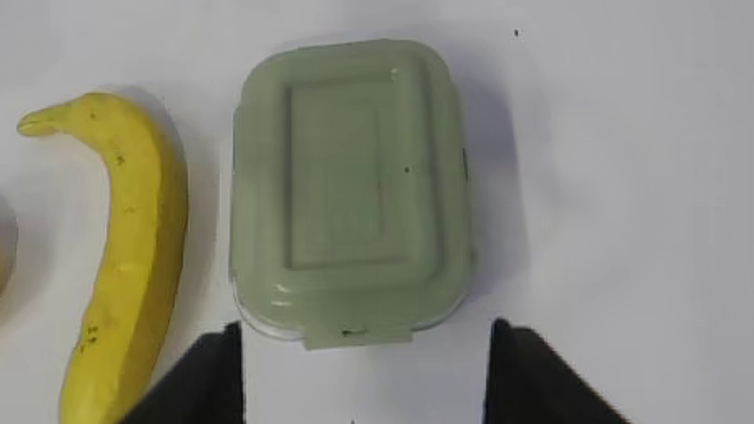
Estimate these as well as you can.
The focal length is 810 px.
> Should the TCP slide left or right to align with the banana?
left
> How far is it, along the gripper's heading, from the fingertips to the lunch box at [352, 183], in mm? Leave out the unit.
232
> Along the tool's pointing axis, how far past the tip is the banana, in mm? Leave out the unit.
239
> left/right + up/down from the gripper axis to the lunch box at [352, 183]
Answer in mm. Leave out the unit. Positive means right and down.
(1, 64)
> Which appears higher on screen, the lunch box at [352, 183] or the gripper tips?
the lunch box at [352, 183]
